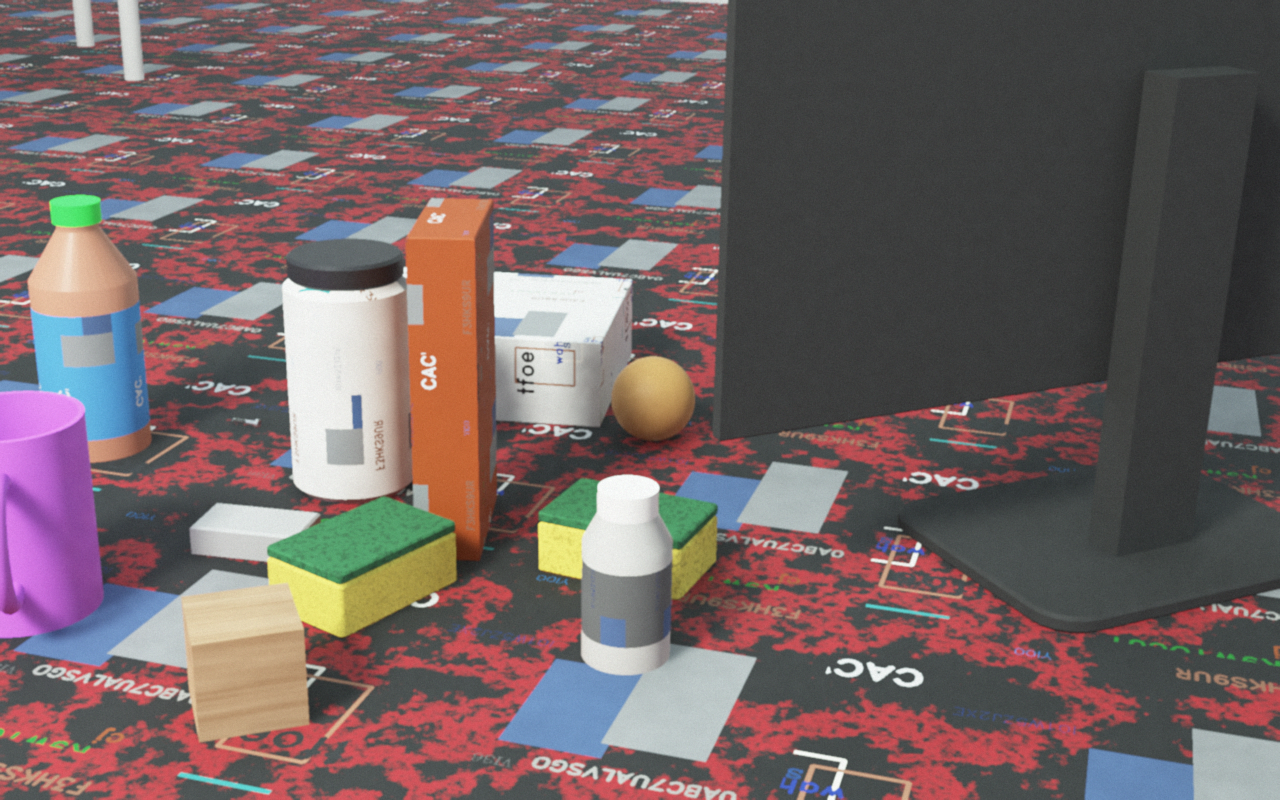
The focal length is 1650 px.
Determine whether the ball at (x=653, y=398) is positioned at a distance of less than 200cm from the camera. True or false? True
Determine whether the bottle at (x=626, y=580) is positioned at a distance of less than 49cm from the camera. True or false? False
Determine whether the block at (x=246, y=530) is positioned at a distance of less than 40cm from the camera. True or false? False
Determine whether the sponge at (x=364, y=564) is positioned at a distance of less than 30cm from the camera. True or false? False
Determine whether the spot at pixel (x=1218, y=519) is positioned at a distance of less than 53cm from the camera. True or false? False
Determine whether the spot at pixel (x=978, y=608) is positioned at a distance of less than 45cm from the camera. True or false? False
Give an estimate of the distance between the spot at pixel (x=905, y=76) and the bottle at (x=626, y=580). ~28.1cm
